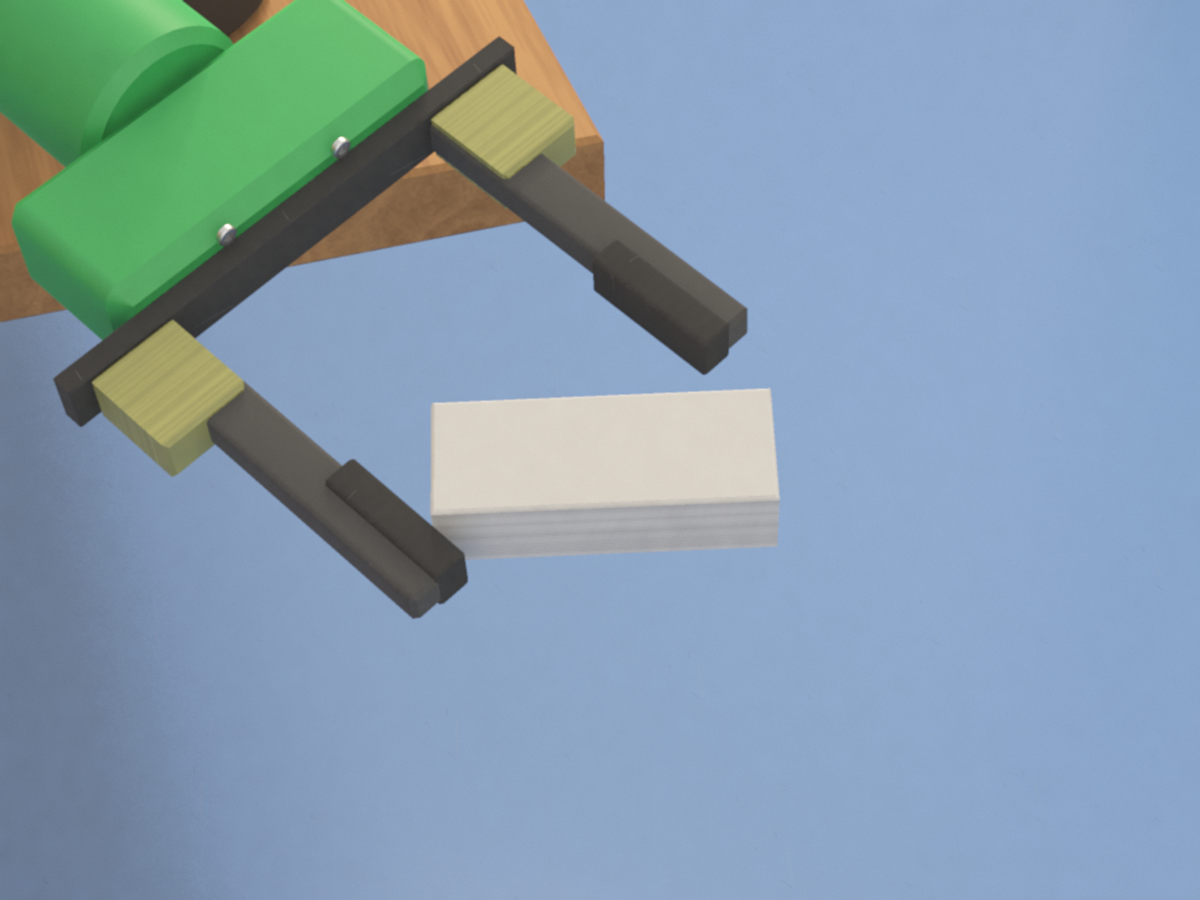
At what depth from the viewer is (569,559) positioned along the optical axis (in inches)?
70.85

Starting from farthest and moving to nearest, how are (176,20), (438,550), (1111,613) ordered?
(1111,613) → (176,20) → (438,550)

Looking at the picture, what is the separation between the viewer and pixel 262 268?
57.5 cm

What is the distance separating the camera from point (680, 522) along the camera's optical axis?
532mm

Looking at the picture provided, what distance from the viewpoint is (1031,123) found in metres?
2.21

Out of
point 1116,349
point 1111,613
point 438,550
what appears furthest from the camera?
point 1116,349

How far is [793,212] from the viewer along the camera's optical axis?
2117 millimetres

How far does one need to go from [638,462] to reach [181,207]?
12.0cm

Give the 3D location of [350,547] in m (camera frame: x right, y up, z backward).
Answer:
(-0.051, -0.020, -0.529)

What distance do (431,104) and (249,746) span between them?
3.702ft

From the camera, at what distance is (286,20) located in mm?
596

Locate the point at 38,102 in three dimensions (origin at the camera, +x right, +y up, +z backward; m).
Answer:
(-0.129, 0.080, -0.589)

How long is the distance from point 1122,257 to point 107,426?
811 millimetres

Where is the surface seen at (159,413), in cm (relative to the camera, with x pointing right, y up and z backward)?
(-9.3, 0.8, -54.6)

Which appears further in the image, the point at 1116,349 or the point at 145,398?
the point at 1116,349

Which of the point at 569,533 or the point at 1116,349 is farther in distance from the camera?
the point at 1116,349

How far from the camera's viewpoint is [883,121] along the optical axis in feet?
7.28

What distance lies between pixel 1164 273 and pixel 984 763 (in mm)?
562

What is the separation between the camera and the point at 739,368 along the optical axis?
1961 millimetres

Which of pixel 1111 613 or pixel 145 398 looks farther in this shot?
pixel 1111 613

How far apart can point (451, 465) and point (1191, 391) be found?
147.8cm

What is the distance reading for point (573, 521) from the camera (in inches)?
20.87

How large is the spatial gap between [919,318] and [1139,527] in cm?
27.9
